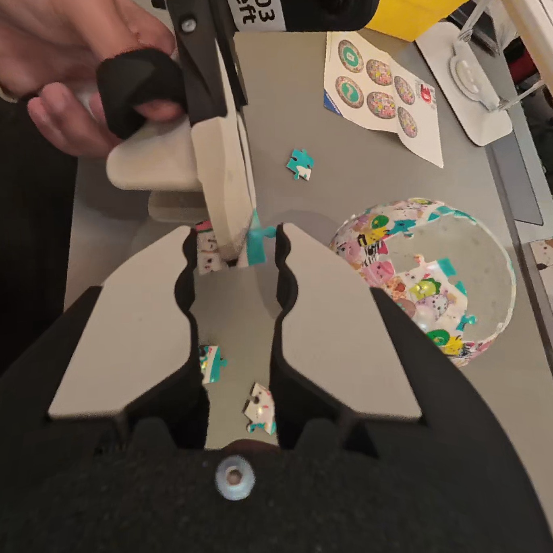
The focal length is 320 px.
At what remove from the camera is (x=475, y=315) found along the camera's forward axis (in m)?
0.22

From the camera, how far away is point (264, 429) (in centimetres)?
25.3

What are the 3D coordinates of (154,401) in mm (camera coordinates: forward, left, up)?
(65, 25, -25)

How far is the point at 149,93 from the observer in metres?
0.12

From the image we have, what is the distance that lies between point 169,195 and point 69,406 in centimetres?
13.0

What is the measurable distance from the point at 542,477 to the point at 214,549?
0.52m

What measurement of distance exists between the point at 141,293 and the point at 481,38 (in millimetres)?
833

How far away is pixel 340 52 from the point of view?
40.7cm

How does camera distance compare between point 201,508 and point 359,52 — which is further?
point 359,52

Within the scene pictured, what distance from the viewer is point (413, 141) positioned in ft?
1.47

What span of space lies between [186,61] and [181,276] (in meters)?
0.09

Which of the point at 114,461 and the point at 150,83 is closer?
the point at 114,461

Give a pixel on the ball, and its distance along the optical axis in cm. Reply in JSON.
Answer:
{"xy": [425, 280], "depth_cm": 20.5}

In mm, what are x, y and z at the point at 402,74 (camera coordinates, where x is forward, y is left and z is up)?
(476, -179, 295)

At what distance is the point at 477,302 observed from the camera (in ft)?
0.73

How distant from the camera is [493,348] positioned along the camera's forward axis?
1.421 feet

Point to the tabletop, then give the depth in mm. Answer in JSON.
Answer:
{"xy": [346, 184], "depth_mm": 362}

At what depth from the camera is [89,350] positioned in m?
0.07

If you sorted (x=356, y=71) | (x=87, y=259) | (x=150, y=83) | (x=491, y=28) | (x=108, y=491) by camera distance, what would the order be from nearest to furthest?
(x=108, y=491)
(x=150, y=83)
(x=87, y=259)
(x=356, y=71)
(x=491, y=28)
